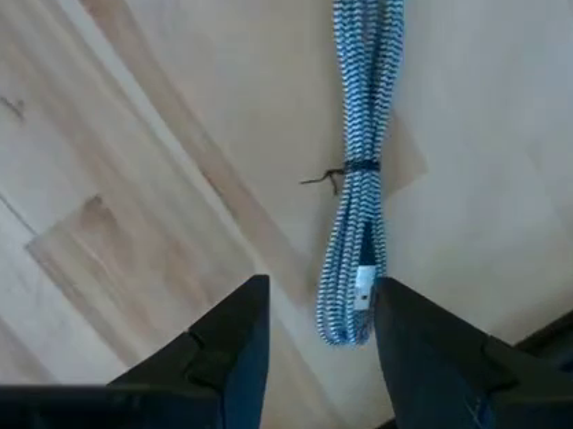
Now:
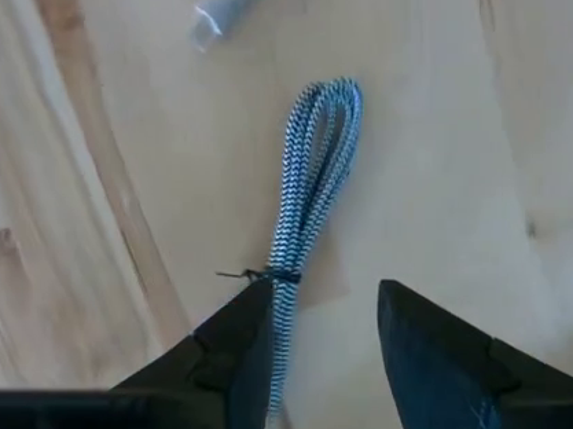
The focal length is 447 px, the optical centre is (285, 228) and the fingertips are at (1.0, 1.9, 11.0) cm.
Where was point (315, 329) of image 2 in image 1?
[406, 211]
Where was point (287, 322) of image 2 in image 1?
[377, 211]
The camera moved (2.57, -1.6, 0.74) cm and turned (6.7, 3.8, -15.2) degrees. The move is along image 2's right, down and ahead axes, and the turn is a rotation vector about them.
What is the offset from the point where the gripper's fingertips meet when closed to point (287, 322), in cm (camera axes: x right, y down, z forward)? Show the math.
Match in image 1: (377, 211)
Lens distortion: small
Corrected for the turn = (377, 211) rotated by (-6.7, -3.8, 15.2) degrees = (342, 283)
Disparity in x = 342 - 287 = 55 px
Pixels from centre = 342 - 285 = 57 px
Depth = (focal length * move right - pixels from centre * move ahead) / disparity = (447 * 2.57 - 57 * 0.74) / 55 = (1148.79 - 42.18) / 55 = 1106.61 / 55 = 20.1 cm
Right of the camera = (x - centre x) * depth / focal length = (287 - 285) * 20.1 / 447 = 0.1 cm
Down from the camera = (y - centre y) * depth / focal length = (322 - 228) * 20.1 / 447 = 4.2 cm
From the fingertips = (right, down, depth) - fingertips = (0.1, 4.2, 20.1) - (1.0, 1.9, 11.0) = (-0.9, 2.3, 9.1) cm
Is that point where the fingertips would close? no
